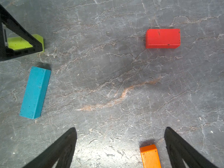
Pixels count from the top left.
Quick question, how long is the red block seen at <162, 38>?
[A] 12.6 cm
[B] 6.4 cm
[B] 6.4 cm
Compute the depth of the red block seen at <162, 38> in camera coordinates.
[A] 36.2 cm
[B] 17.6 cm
[B] 17.6 cm
